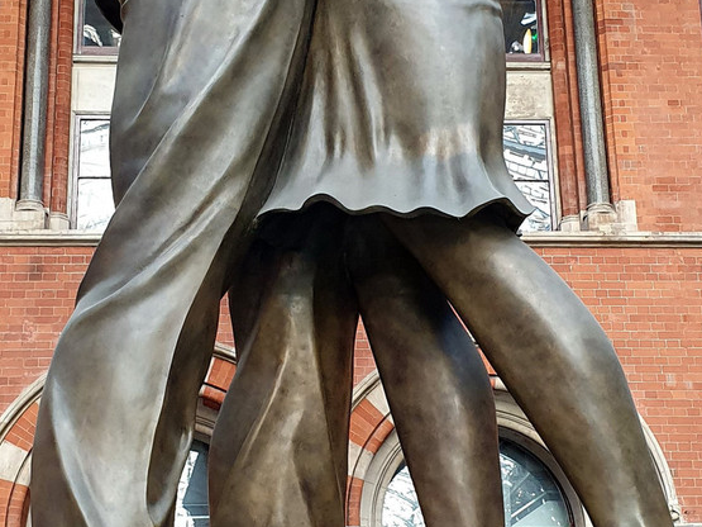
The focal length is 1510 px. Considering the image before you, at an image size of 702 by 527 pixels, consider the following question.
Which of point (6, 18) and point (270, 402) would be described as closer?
point (270, 402)

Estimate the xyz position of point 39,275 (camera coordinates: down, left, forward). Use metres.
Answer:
(0.08, 2.01, 9.76)

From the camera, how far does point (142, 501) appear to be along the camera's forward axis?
1.76 metres

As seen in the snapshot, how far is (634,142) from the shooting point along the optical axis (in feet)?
33.9

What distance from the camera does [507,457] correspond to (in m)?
10.4

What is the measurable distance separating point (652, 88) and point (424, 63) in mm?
8762

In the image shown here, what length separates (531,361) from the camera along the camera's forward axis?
75.5 inches

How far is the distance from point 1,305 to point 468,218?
808 cm

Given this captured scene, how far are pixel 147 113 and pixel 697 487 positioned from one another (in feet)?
26.9

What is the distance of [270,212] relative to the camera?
2040 millimetres

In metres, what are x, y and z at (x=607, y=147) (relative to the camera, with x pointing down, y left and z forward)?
(-0.80, -1.78, 10.46)

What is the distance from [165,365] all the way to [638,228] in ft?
28.1

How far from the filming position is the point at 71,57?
10719 millimetres

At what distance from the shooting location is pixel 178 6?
2.01 m

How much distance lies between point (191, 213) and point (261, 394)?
0.35m

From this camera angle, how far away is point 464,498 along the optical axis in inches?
81.2

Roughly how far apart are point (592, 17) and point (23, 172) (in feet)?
13.6

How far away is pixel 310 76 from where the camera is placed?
213 centimetres

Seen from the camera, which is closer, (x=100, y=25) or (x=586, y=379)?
(x=586, y=379)

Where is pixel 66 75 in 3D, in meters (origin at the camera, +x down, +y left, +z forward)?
(-1.33, 2.01, 10.65)

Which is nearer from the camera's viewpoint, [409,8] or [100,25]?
[409,8]
